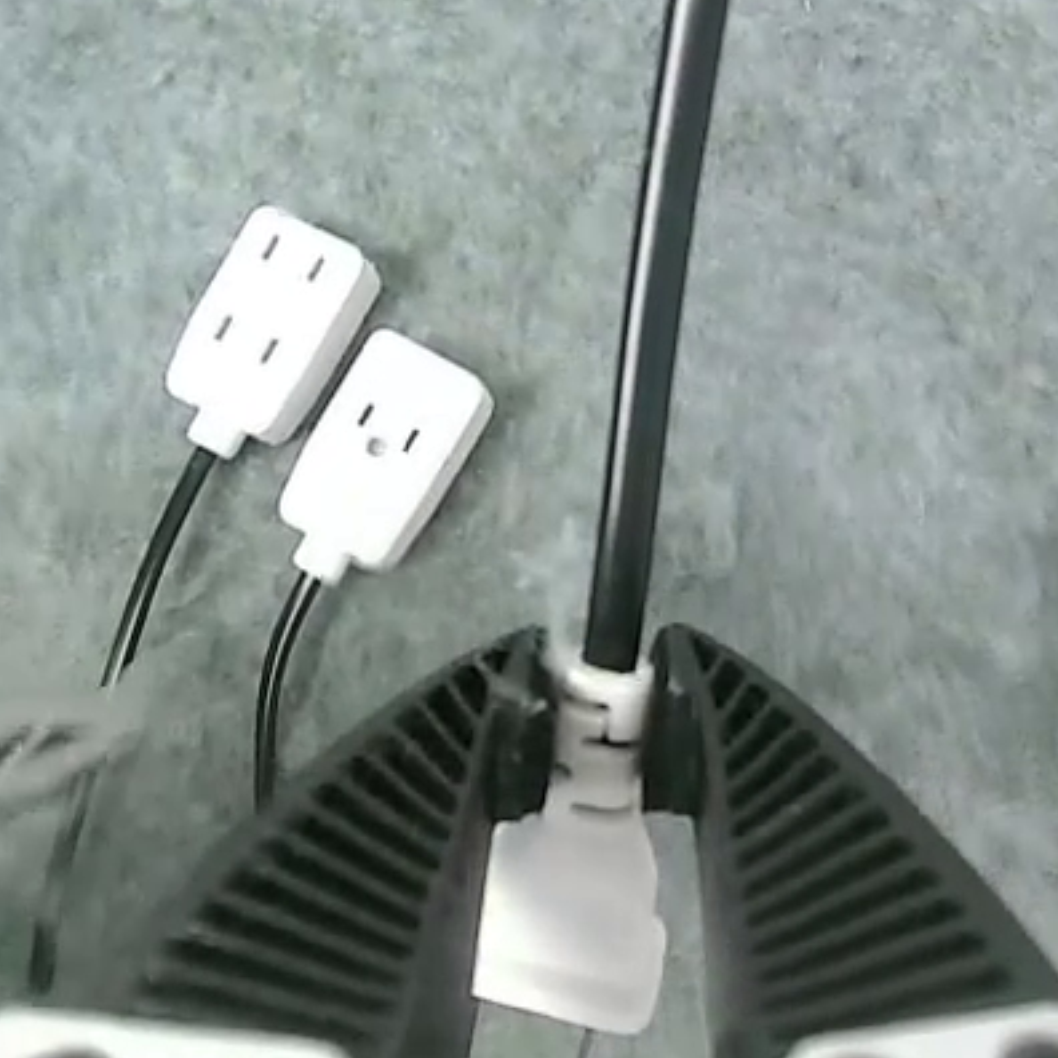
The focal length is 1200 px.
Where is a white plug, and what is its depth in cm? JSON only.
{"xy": [570, 904], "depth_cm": 12.6}
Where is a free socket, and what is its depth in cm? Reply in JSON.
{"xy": [388, 455], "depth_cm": 27.4}
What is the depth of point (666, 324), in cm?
12.5
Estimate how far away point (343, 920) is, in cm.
8.9
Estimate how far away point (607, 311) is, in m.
0.294
